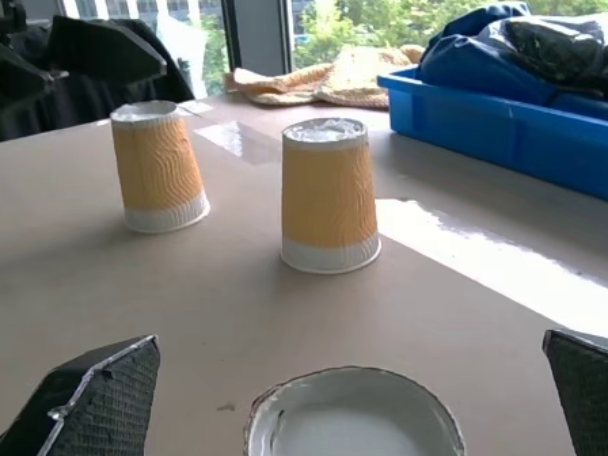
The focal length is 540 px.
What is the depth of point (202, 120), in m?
0.706
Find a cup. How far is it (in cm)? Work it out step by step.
Position in the image: (159, 173)
Edges: (151, 102), (169, 230)
Size in pixels = √((169 - 151)² + (230 - 102)²) = 129 px
Physical size ≈ 9.8 cm
Distance = focal length × physical size / size in pixels = 540 × 9.8 / 129 = 41.0 cm
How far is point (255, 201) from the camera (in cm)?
45.7
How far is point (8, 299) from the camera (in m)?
0.348
